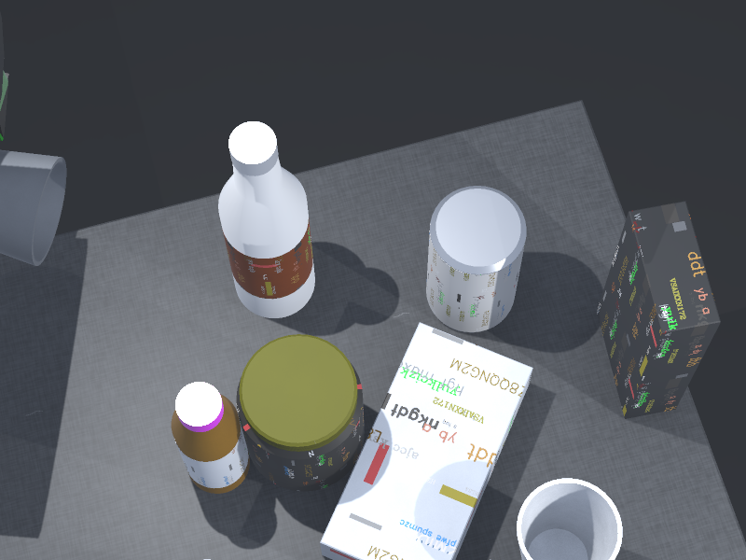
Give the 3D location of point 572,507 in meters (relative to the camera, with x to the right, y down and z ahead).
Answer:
(0.136, 0.155, 1.163)

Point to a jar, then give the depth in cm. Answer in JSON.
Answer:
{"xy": [301, 413], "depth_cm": 112.6}

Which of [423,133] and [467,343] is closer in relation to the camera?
[467,343]

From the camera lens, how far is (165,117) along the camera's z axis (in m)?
2.163

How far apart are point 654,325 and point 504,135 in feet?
0.937

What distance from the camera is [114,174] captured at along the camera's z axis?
2134 mm

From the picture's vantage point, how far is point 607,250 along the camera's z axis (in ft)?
4.216

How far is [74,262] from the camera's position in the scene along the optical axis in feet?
4.215

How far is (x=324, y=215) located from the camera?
1298 millimetres

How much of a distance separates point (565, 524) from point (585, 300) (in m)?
0.176

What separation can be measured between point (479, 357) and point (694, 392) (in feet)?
2.847

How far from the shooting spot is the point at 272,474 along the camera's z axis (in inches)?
46.83

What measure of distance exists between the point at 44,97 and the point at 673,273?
4.177 ft

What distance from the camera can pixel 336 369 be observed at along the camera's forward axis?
3.730ft

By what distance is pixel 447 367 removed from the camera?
3.968 ft

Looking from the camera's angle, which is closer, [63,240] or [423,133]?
[63,240]

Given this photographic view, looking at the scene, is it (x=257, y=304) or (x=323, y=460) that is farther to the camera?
(x=257, y=304)

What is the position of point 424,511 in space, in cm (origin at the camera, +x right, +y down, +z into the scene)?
(3.6, 15.9, 117.1)
